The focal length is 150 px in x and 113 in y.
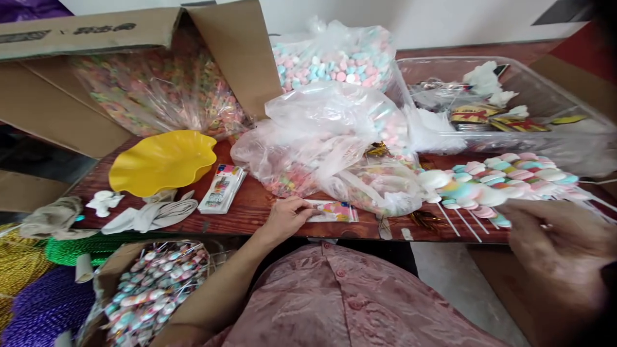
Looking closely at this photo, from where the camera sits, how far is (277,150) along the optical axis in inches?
12.88

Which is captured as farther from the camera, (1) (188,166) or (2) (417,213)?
(1) (188,166)

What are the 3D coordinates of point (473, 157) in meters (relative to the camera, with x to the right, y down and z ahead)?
(0.468, -0.059, 0.467)

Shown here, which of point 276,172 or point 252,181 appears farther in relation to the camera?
point 252,181

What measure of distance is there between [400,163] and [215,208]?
45.1cm

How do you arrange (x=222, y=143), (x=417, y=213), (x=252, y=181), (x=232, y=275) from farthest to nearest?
(x=222, y=143)
(x=252, y=181)
(x=417, y=213)
(x=232, y=275)

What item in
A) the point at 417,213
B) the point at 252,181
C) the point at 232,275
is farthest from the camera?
the point at 252,181

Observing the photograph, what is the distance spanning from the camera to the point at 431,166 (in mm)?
431

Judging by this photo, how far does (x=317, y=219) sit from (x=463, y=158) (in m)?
0.476

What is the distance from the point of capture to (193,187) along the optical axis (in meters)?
0.400

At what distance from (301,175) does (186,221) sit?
32.0cm

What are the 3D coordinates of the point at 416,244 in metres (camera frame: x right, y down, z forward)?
(0.564, 0.493, 0.834)

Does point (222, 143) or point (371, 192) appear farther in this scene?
point (222, 143)

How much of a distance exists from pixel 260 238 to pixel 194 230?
203 millimetres

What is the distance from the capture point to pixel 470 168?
371 mm

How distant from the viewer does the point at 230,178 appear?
0.374 m

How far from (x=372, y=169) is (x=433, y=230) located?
20.8cm

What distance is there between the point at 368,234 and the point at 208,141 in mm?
501

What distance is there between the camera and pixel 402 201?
30.5 centimetres

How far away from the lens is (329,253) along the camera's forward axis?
0.324m

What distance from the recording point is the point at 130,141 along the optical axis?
0.473 m

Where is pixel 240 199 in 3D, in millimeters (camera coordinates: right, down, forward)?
(-175, 89, 376)

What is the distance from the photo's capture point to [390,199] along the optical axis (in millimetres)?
294
